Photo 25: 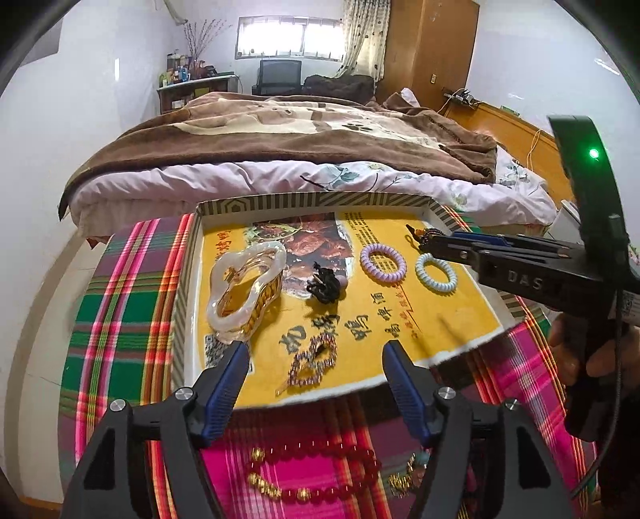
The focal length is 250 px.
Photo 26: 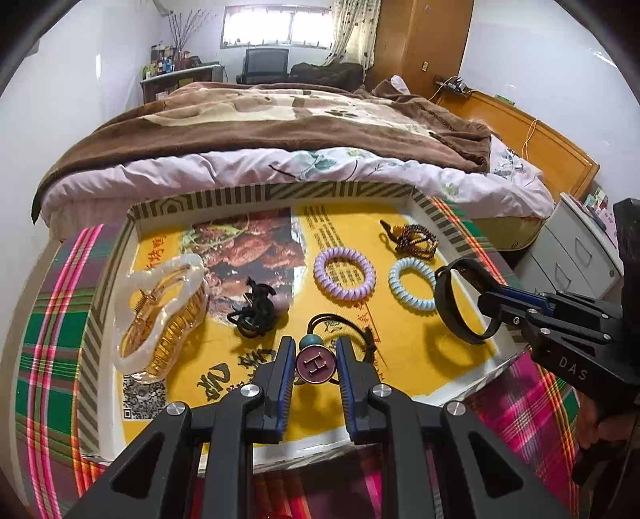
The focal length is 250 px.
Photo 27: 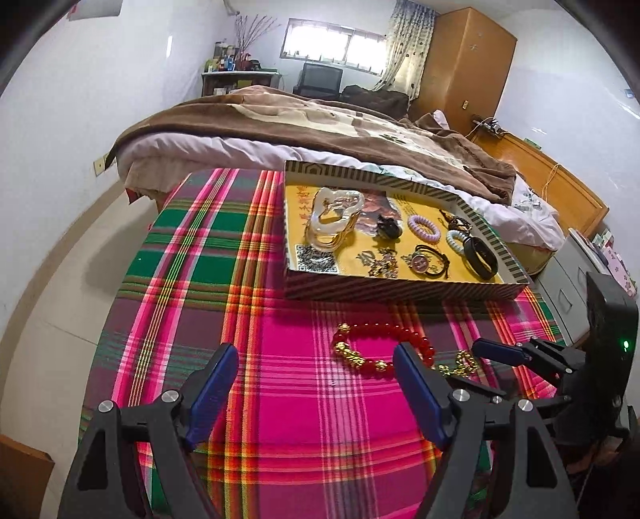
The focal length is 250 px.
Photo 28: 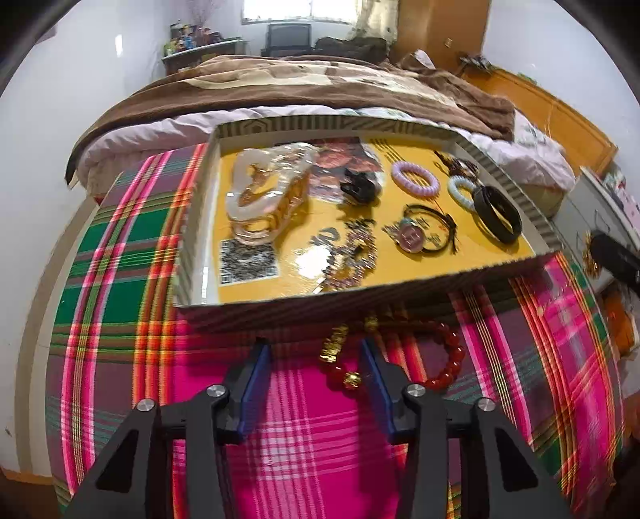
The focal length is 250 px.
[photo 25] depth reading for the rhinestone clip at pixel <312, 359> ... 17.3 centimeters
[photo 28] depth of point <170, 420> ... 6.4 centimeters
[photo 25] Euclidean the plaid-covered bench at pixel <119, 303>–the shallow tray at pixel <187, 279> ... 9.2 centimeters
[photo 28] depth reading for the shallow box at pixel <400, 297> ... 13.2 centimeters
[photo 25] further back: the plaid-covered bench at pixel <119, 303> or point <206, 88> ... point <206, 88>
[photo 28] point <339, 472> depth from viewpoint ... 9.2 centimeters
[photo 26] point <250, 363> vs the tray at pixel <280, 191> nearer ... point <250, 363>
